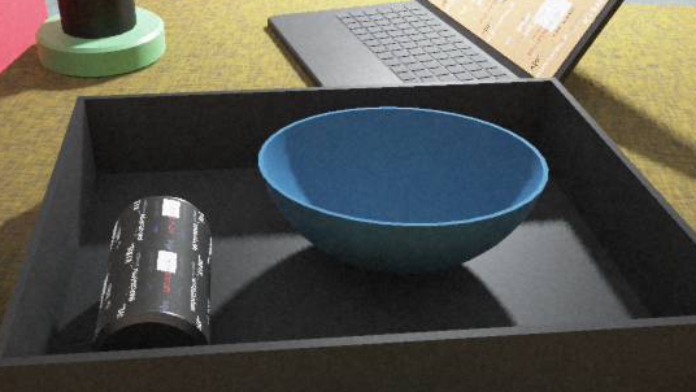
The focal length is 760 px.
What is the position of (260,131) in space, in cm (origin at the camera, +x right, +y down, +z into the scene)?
(-7.5, -5.4, 64.3)

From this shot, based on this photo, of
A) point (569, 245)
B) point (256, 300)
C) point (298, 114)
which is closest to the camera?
point (256, 300)

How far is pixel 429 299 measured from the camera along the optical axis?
0.526 metres

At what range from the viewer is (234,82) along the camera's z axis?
811mm

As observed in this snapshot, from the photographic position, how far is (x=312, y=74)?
0.808 meters

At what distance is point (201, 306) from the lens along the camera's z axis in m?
0.436

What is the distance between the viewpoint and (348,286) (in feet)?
1.751

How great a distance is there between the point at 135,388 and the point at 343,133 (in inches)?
11.23

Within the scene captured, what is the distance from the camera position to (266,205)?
0.612 metres

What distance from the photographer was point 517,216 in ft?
1.541

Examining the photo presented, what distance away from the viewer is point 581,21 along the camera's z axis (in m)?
0.770

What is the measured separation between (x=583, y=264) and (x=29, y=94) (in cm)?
56.4

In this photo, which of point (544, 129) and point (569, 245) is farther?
point (544, 129)

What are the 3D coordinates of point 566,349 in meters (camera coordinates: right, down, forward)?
(0.113, 0.080, 0.409)

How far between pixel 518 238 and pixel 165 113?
29.8 centimetres

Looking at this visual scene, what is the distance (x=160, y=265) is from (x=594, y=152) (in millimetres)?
338
